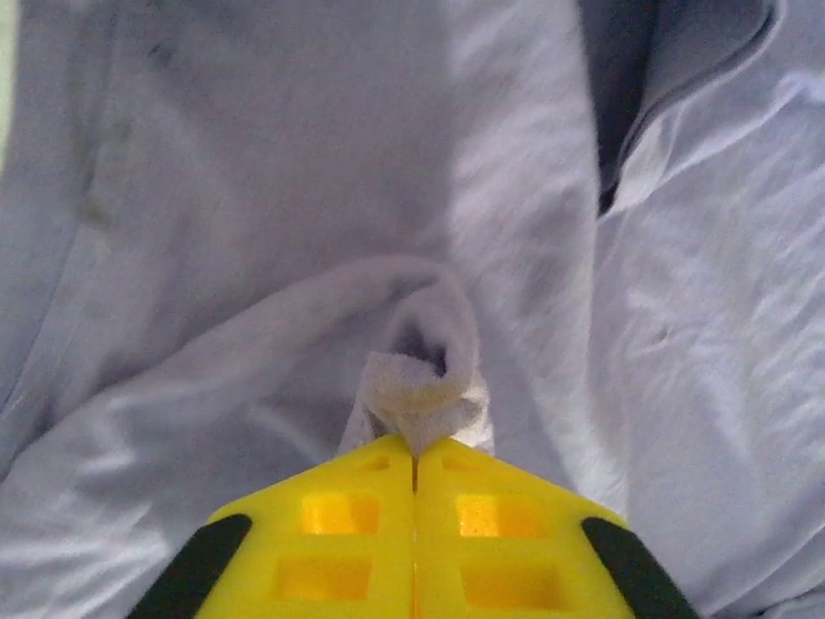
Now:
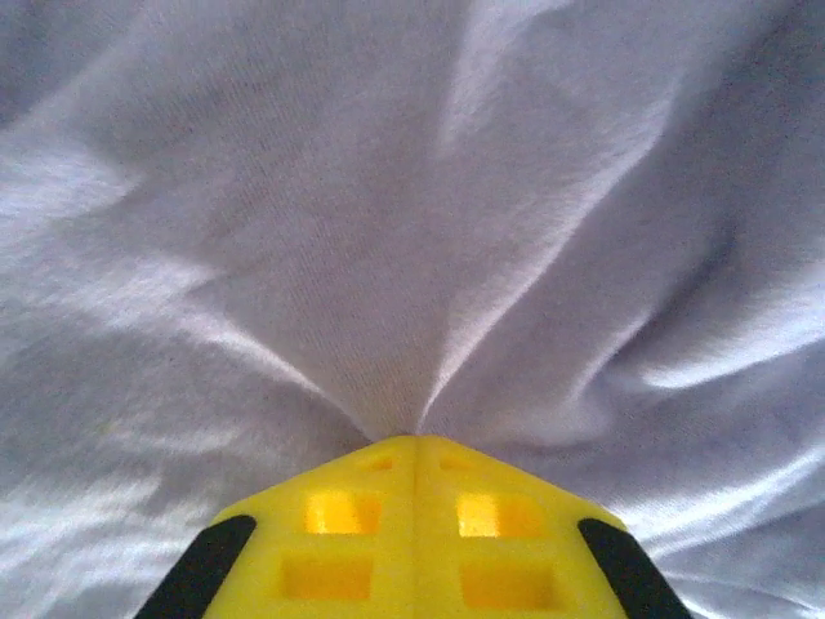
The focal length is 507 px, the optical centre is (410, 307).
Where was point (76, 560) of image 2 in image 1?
out of view
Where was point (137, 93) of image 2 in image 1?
out of view
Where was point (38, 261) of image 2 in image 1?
out of view
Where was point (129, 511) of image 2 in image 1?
out of view
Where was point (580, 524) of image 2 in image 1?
on the gripper
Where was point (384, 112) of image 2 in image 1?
out of view
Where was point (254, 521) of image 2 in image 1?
on the gripper
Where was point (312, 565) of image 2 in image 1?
on the gripper
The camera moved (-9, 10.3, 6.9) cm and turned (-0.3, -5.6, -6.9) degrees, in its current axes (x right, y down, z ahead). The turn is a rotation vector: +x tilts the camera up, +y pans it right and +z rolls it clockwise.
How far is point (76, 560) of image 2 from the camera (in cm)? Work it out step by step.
Same point in image 1: out of view, so can't triangulate
Depth by eye ≈ 9.3 cm
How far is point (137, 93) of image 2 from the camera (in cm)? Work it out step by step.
Same point in image 1: out of view, so can't triangulate
Depth by eye ≈ 6.7 cm
